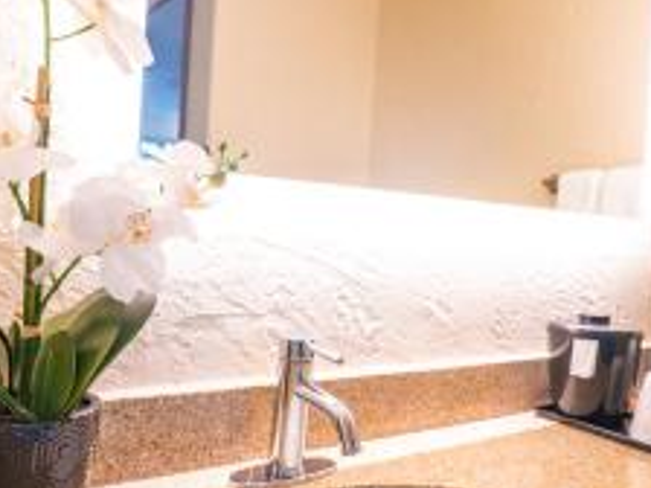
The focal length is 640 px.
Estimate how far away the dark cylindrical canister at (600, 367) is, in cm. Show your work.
Endpoints: (592, 315), (592, 419)
Physical size ≈ 15.5 cm
Size in the image = 419 - 315 = 104 px
Distance = focal length × physical size / size in the image = 640 × 15.5 / 104 = 95.4 cm
